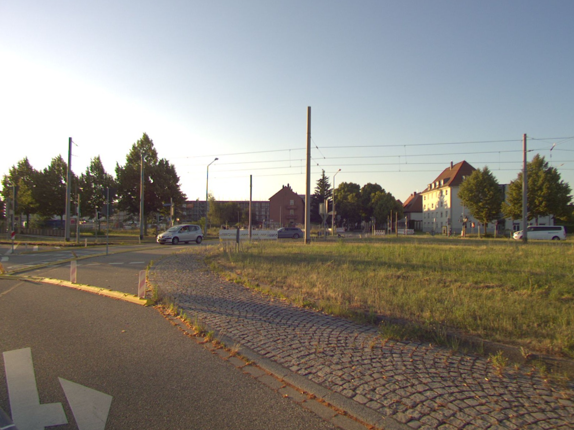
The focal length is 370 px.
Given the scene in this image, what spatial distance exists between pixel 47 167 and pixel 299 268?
6831 cm

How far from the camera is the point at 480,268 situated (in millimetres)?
8491

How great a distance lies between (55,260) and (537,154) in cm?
6353

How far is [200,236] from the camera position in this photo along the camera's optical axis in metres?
29.4

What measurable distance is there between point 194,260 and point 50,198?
58.3 meters

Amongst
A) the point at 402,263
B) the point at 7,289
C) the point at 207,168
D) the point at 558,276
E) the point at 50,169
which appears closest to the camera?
the point at 558,276

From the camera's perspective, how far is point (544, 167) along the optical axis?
55.8 metres

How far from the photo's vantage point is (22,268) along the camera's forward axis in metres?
12.3

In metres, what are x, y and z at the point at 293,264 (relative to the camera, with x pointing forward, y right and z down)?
(10.46, 0.17, 1.38)

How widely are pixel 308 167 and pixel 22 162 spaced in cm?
6713

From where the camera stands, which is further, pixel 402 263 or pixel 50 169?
pixel 50 169

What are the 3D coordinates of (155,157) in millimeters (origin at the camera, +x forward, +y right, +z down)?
(54792, -20170, -8609)

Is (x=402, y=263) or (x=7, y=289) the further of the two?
(x=402, y=263)

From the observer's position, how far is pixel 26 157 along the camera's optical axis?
66.7 metres

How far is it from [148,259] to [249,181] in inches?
313

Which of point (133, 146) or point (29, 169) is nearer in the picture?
point (133, 146)

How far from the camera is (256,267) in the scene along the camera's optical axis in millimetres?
9786

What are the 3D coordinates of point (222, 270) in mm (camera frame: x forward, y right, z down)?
(9969, -1788, 1486)

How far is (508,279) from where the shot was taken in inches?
282

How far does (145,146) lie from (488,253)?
169 ft

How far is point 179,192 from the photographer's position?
5866 cm

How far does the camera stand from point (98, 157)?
5906 cm

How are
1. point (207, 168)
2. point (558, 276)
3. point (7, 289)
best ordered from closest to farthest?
point (558, 276)
point (7, 289)
point (207, 168)
